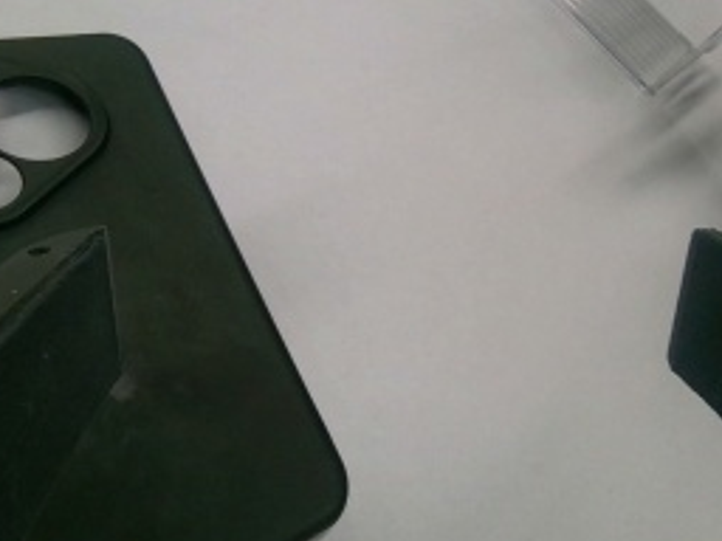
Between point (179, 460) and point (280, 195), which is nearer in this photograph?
point (179, 460)

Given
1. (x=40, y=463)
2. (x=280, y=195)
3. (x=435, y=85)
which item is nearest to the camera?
(x=40, y=463)

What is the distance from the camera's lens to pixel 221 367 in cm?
16.0

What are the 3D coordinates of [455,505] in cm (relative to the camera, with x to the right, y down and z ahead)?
(2.8, 7.0, 18.6)

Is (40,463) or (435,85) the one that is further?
(435,85)

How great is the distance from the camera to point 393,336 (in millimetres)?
202

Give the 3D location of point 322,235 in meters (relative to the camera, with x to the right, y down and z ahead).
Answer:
(-0.013, -0.012, 0.207)

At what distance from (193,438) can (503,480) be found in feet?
0.332

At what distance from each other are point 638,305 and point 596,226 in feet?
0.127

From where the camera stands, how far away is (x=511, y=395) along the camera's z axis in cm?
21.3

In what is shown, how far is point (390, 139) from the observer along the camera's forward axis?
0.800 feet

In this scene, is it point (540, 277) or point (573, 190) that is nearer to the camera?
point (540, 277)

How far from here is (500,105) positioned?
287 mm

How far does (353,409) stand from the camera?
18.4cm

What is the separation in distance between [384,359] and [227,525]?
0.073 meters

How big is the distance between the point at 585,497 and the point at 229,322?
132mm

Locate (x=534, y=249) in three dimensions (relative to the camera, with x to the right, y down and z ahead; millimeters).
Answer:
(70, -9, 253)

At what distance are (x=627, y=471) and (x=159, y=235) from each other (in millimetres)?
179

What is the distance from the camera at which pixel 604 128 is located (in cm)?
31.9

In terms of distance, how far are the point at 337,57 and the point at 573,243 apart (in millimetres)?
127

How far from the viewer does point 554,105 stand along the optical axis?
1.008 feet

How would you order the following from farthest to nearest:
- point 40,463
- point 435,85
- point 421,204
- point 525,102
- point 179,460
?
point 525,102, point 435,85, point 421,204, point 179,460, point 40,463

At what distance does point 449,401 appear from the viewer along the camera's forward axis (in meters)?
0.201
